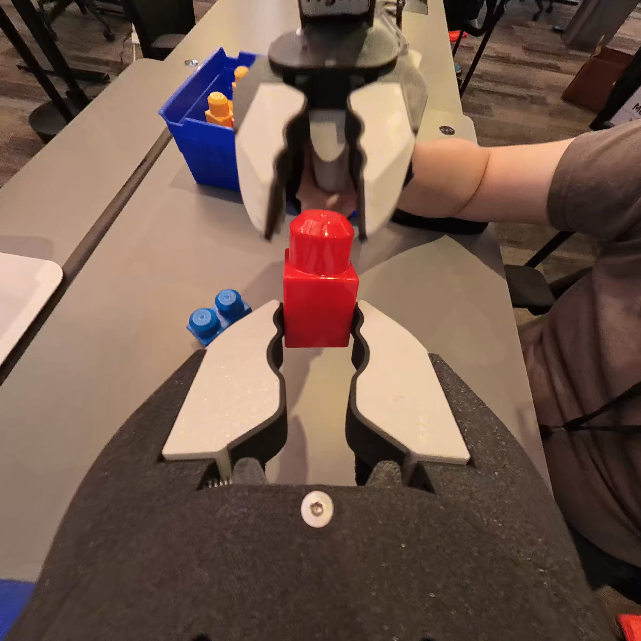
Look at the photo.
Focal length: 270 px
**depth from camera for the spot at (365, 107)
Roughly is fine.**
13 cm

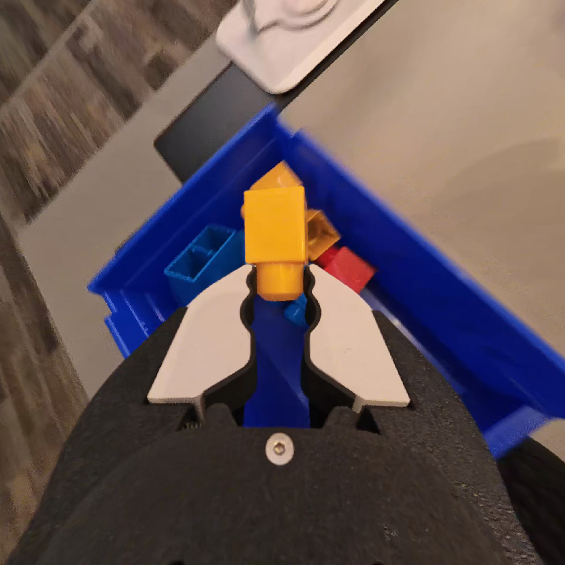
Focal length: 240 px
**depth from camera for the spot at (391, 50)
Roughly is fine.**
27 cm

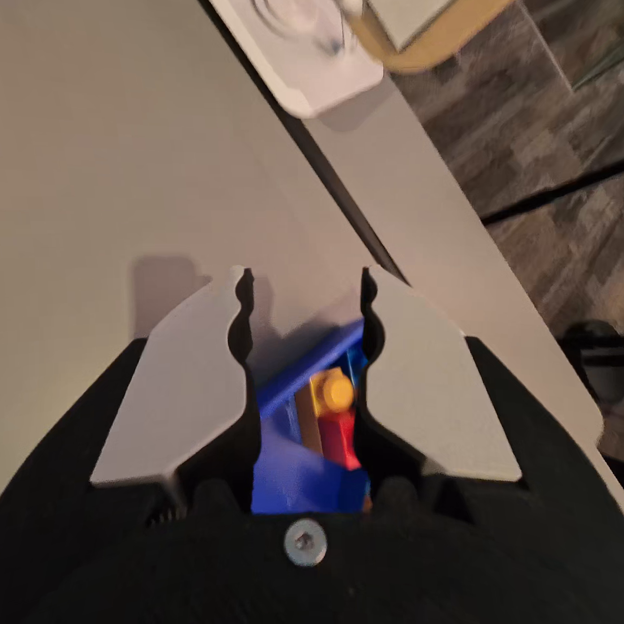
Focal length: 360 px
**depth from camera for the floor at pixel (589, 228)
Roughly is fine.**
191 cm

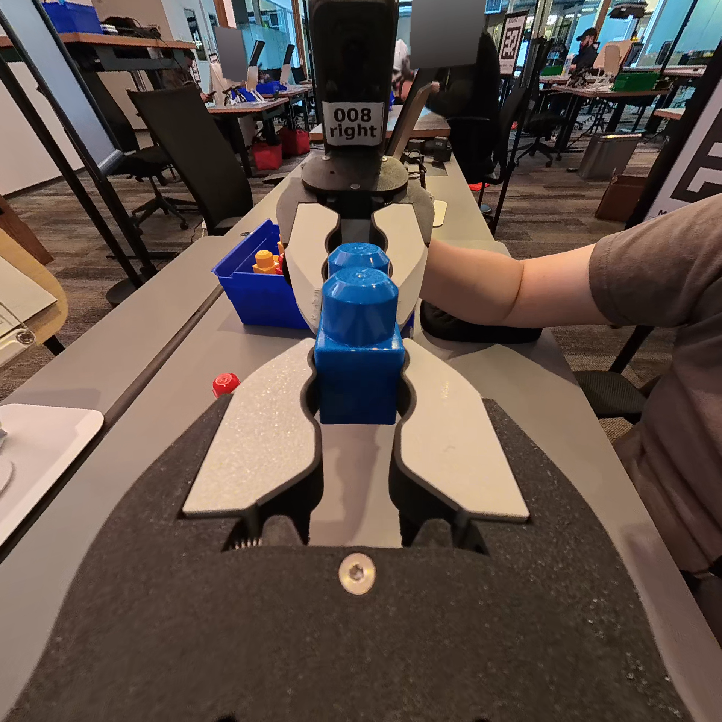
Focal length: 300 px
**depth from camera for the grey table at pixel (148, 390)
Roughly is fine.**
41 cm

